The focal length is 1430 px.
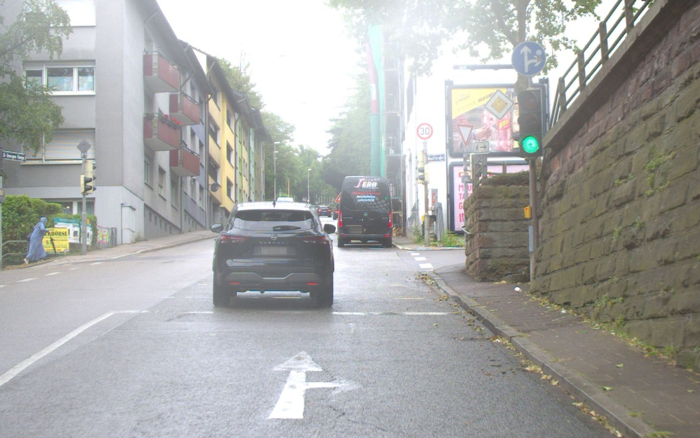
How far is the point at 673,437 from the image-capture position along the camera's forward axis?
30.2ft

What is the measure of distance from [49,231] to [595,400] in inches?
1480

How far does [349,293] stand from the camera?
978 inches

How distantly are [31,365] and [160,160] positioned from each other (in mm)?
53960

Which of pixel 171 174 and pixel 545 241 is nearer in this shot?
pixel 545 241

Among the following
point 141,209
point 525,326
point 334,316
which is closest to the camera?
point 525,326

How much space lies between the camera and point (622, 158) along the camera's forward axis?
17.9m

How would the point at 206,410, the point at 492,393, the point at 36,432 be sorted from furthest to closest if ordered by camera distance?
the point at 492,393 → the point at 206,410 → the point at 36,432

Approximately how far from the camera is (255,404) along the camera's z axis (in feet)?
36.3

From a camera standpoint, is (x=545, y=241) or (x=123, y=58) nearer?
(x=545, y=241)

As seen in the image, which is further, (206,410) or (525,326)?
(525,326)

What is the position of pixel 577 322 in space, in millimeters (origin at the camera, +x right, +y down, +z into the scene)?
(2806, 1263, 17621)

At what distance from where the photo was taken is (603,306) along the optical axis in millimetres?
17451

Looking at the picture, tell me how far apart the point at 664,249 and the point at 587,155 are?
21.0 ft

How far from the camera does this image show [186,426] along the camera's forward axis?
9.92 m

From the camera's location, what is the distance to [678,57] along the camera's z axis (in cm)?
1575

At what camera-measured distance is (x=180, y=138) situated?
65.3m

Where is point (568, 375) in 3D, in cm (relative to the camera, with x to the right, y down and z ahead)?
(195, 139, 1280)

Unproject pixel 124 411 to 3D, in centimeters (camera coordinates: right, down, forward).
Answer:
(-168, 143, 1067)

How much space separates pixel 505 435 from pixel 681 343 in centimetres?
402

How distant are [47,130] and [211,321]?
37.5 meters

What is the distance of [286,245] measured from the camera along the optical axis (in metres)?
20.6

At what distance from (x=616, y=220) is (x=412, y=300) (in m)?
6.28
